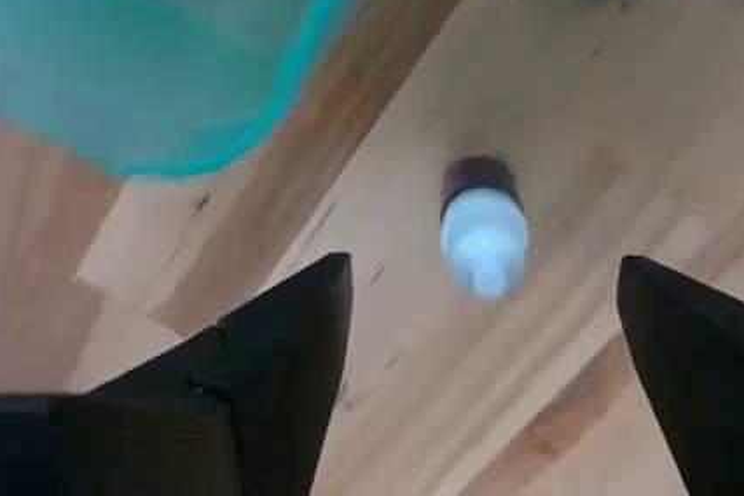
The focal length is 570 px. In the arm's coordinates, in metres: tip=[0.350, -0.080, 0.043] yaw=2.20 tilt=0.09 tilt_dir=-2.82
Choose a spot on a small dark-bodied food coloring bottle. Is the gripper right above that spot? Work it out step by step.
Small dark-bodied food coloring bottle: at (482, 222)
Going straight down, the gripper lands at: (497, 285)
Offset right in the image ~ -0.003 m
Offset up in the image ~ 0.013 m
Image right, in the arm's axes = (cos(yaw), sin(yaw)) = (cos(2.20), sin(2.20)) = (-0.589, 0.808)
Image up, in the arm's axes = (-sin(yaw), cos(yaw)) = (-0.808, -0.589)
Move = offset right * image right + offset up * image up = -0.003 * (-0.589, 0.808) + 0.013 * (-0.808, -0.589) = (-0.009, -0.010) m
Goal = tip + move = (0.350, -0.080) + (-0.009, -0.010) = (0.341, -0.090) m
Distance to move = sqrt((-0.009)**2 + (-0.010)**2) = 0.013 m
Lined up (within 0.02 m)? 0.013 < 0.02, so yes
